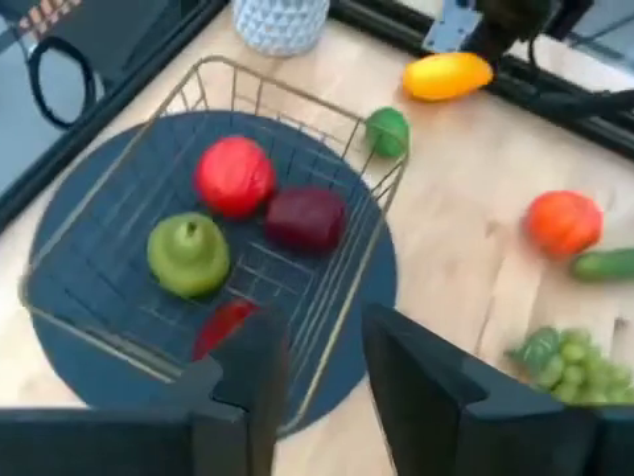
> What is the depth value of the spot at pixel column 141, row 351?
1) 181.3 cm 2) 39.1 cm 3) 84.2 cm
2)
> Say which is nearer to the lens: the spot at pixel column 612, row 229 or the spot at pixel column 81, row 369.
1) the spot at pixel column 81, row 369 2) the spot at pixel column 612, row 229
1)
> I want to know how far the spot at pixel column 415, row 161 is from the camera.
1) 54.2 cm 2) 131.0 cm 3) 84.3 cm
1)
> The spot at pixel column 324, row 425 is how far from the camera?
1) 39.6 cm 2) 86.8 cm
1)
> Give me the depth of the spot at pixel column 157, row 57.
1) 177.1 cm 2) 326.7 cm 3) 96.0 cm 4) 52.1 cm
4)
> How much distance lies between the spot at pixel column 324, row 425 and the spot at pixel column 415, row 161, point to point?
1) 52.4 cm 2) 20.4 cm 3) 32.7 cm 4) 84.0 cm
3)
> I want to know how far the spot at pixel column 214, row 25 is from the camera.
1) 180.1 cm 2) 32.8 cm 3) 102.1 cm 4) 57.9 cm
4)
